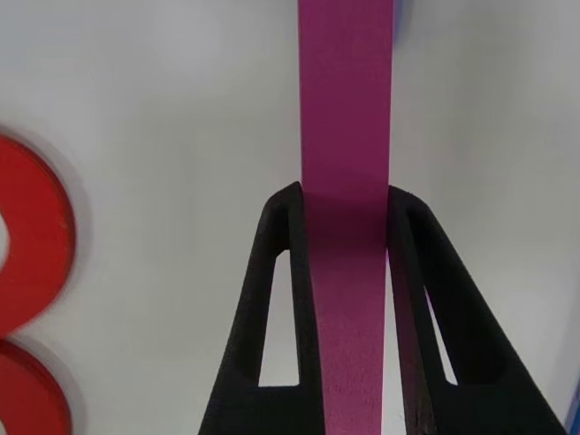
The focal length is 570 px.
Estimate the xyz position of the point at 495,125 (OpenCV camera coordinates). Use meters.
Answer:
(0.070, -0.031, 0.193)

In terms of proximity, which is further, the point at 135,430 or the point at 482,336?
the point at 135,430

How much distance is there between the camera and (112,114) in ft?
0.626

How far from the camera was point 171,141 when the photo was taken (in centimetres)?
19.2

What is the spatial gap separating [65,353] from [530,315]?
0.543 ft

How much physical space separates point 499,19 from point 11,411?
21.2cm

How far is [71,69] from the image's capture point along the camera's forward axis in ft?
0.620

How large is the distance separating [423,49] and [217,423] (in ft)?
0.496

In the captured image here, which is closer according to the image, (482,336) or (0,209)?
(482,336)

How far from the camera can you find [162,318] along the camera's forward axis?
20.0 cm

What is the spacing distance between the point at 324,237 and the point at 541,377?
0.423 feet

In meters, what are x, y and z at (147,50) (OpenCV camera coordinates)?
(-0.046, -0.054, 0.188)

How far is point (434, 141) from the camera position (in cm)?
19.3

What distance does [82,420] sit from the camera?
204 millimetres

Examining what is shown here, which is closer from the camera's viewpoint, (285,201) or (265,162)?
(285,201)

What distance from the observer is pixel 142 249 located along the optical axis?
197mm

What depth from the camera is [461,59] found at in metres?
0.190

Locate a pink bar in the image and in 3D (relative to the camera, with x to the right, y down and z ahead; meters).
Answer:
(347, 136), at (0.012, -0.016, 0.116)
